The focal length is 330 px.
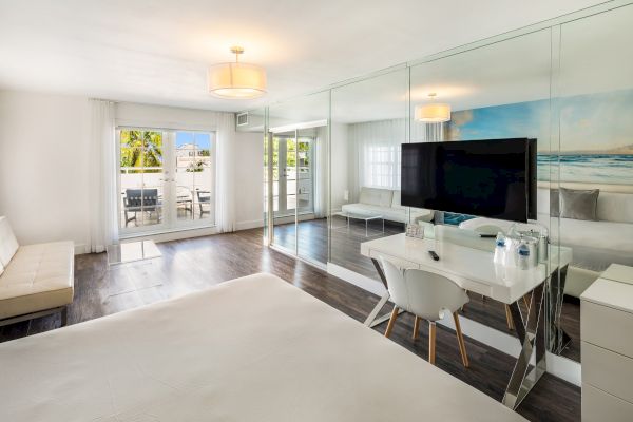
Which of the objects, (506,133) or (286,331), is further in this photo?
(506,133)

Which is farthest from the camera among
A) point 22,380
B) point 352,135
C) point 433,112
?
point 352,135

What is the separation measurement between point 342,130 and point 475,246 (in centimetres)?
212

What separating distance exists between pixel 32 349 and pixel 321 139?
11.8ft

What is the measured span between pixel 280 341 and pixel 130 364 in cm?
65

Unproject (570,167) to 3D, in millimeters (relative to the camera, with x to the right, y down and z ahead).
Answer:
(1633, -282, 2105)

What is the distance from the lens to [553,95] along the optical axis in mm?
2141

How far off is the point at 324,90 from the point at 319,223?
5.95 feet

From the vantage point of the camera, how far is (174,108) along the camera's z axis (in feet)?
19.1

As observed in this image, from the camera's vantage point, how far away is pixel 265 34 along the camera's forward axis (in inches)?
101

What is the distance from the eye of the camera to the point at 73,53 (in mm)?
2992

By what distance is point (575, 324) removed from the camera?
6.81 ft

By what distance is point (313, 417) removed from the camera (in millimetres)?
1117

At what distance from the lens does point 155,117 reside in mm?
5637

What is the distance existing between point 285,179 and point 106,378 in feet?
16.5

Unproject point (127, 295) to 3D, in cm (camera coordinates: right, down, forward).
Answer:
(-207, 93, 358)

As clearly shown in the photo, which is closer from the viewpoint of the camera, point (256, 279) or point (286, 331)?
point (286, 331)

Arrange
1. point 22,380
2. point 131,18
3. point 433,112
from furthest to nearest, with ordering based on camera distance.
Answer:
point 433,112
point 131,18
point 22,380

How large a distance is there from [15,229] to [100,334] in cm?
442

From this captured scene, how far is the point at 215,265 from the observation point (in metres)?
4.62

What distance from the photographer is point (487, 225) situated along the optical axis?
2531 mm

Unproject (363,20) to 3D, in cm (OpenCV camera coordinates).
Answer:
(33, -135, 232)

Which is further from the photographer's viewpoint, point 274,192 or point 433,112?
point 274,192
